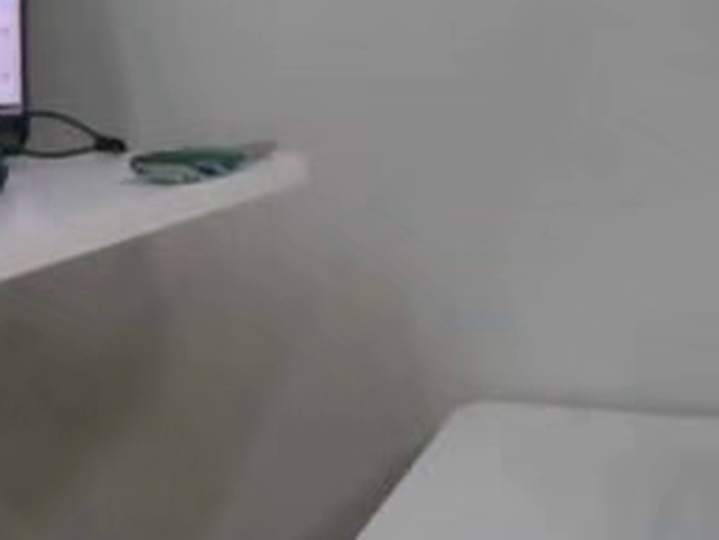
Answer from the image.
The 3D distance between the point at (216, 113) and the point at (169, 9) comes to 3.5 in.
The point at (591, 314) and the point at (141, 471) sit about 19.0 in from each other.
Comparing the point at (524, 309) with the point at (141, 471), the object at greater depth is the point at (141, 471).
From where the picture was taken, the point at (404, 485) is about 24.1 in away.
Looking through the camera, the point at (591, 314) is about 27.9 in away.
